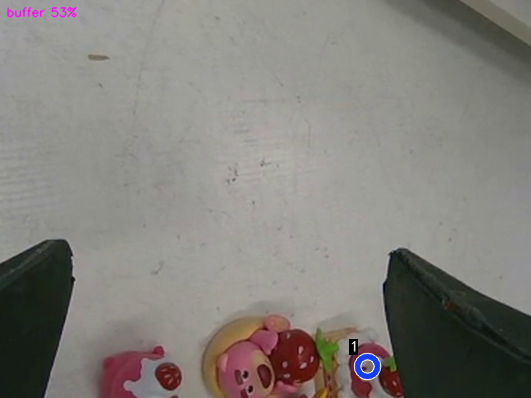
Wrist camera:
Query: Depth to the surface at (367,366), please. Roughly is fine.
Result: approx. 37 centimeters
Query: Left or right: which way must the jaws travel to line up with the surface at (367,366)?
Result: right
